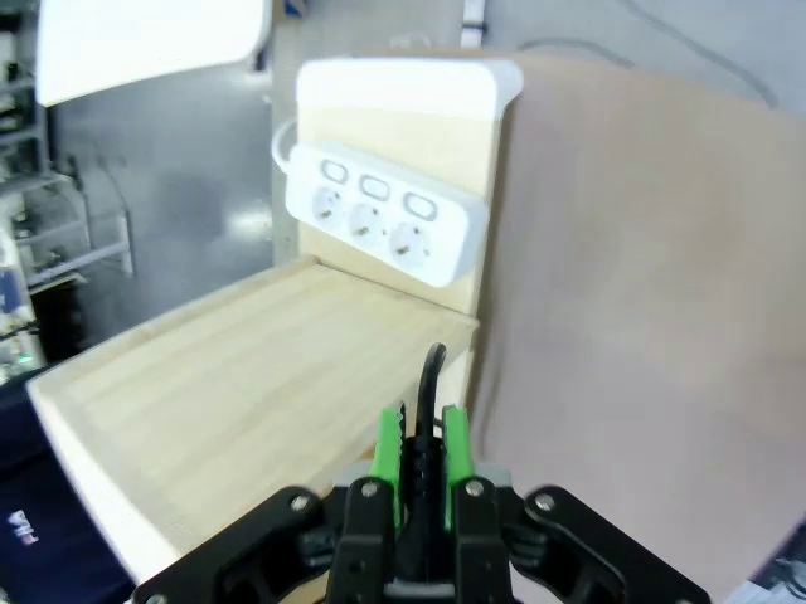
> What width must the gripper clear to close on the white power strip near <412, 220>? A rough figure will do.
7 cm
